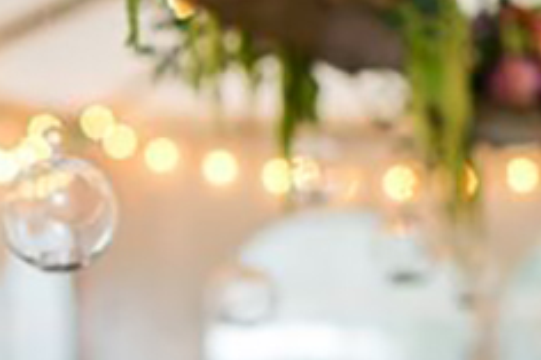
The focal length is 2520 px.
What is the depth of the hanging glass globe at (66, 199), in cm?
328.3
